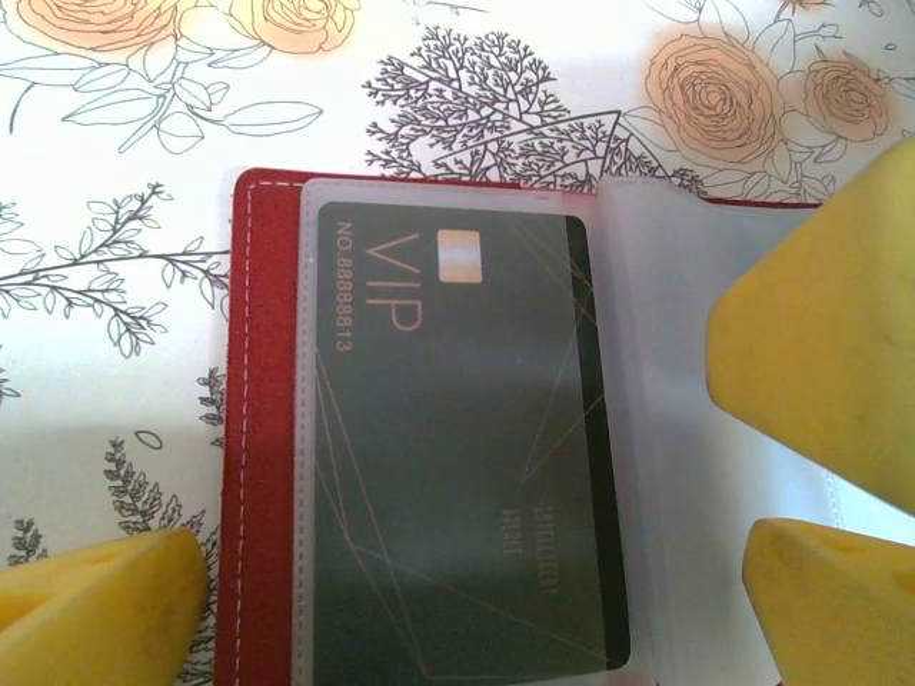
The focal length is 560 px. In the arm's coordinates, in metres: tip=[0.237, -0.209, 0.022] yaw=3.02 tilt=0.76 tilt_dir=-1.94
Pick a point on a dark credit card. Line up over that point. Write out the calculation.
Dark credit card: at (458, 445)
Spot straight below the gripper: (469, 546)
Gap right in the picture ≈ -0.001 m
Gap up in the picture ≈ 0.017 m
Picture right, in the arm's axes = (cos(yaw), sin(yaw)) = (cos(3.02), sin(3.02)) = (-0.993, 0.121)
Picture up, in the arm's axes = (-sin(yaw), cos(yaw)) = (-0.121, -0.993)
Move = gap right * picture right + gap up * picture up = -0.001 * (-0.993, 0.121) + 0.017 * (-0.121, -0.993) = (-0.001, -0.017) m
New position = tip + move = (0.237, -0.209) + (-0.001, -0.017) = (0.236, -0.226) m
Distance to move = sqrt((-0.001)^2 + (-0.017)^2) = 0.017 m
Lined up already (within 0.02 m)? 0.017 < 0.02, so yes
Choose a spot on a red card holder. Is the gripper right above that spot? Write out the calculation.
Red card holder: at (265, 430)
Spot straight below the gripper: (469, 546)
Gap right in the picture ≈ -0.036 m
Gap up in the picture ≈ 0.020 m
Picture right, in the arm's axes = (cos(yaw), sin(yaw)) = (cos(3.02), sin(3.02)) = (-0.993, 0.121)
Picture up, in the arm's axes = (-sin(yaw), cos(yaw)) = (-0.121, -0.993)
Move = gap right * picture right + gap up * picture up = -0.036 * (-0.993, 0.121) + 0.020 * (-0.121, -0.993) = (0.033, -0.024) m
New position = tip + move = (0.237, -0.209) + (0.033, -0.024) = (0.270, -0.233) m
Distance to move = sqrt(0.033^2 + (-0.024)^2) = 0.041 m
Lined up (within 0.02 m)? 0.041 >= 0.02, so no
